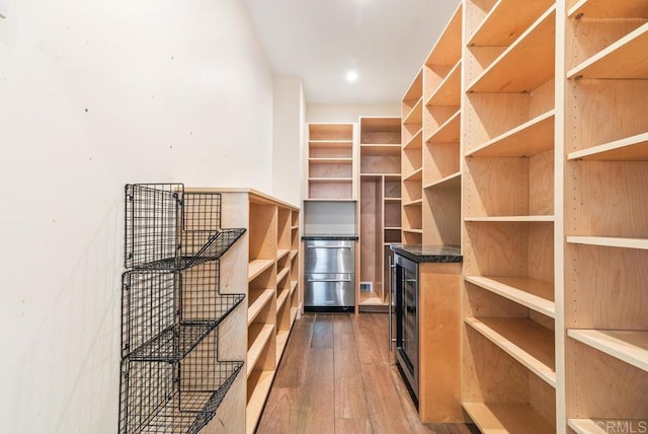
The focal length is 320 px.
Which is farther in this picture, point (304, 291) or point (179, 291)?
point (304, 291)

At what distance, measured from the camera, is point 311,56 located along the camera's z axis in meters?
3.38

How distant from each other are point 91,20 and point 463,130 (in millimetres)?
1752

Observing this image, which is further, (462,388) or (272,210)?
(272,210)

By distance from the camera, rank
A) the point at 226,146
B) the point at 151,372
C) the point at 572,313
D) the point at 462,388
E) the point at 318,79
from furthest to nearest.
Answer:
the point at 318,79, the point at 226,146, the point at 462,388, the point at 151,372, the point at 572,313

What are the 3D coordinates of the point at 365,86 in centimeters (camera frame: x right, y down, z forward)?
(52, -164, 405)

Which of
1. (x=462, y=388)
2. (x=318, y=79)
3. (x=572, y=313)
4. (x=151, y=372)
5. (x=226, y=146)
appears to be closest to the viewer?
(x=572, y=313)

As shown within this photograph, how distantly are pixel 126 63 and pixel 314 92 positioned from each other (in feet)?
11.3

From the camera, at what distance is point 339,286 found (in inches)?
155

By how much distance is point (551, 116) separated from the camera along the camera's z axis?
116cm

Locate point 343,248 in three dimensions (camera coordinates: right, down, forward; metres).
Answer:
(0.24, 0.39, 3.89)

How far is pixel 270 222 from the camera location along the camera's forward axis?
7.41ft

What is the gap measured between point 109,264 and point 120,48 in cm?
72

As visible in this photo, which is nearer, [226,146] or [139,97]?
[139,97]

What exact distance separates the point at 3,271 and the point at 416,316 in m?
1.82

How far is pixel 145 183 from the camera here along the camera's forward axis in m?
1.23

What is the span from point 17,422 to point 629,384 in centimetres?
171

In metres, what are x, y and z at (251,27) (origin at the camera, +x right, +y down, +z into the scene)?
(-0.62, -1.63, 2.77)

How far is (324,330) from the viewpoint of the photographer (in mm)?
3375

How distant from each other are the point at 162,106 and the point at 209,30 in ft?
2.53

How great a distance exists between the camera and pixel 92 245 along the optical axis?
3.17 feet

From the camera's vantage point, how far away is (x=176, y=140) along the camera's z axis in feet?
4.81

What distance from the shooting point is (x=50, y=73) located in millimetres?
818
